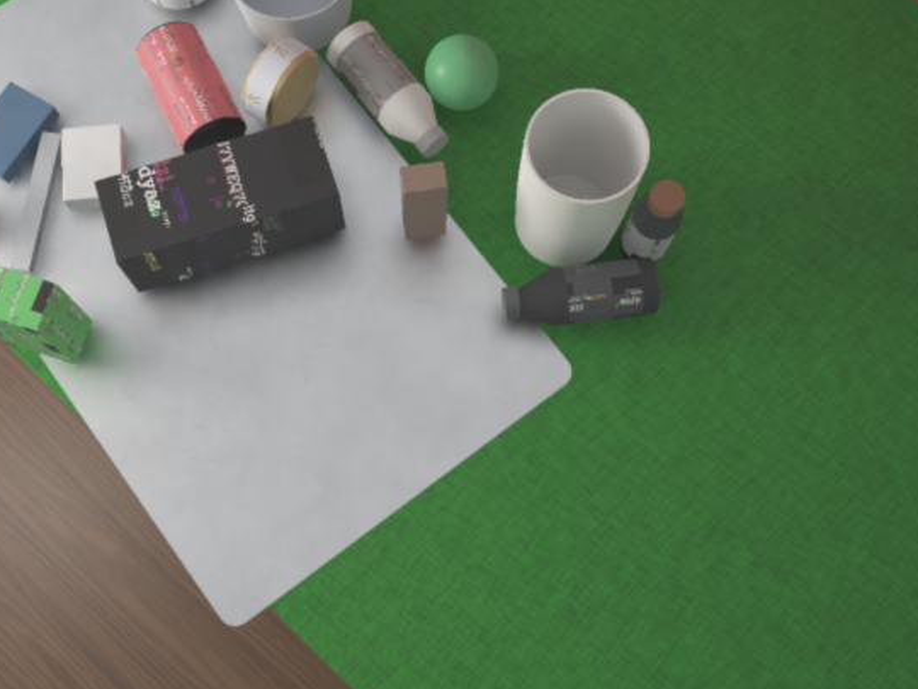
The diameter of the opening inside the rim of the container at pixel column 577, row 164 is 10 centimeters.
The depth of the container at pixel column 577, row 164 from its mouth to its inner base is 16 centimeters.
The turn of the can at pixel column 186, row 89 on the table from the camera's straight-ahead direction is 32 deg.
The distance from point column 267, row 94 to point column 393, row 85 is 12 centimeters.
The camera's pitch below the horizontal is 74 deg.
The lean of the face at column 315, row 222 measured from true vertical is 0 deg.
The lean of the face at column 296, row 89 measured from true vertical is 0 deg.
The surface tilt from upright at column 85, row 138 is 90 deg.
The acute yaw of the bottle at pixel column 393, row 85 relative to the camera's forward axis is 43 deg.
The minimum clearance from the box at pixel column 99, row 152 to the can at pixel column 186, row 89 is 4 centimeters.
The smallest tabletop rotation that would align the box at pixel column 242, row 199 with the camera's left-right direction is 19 deg.
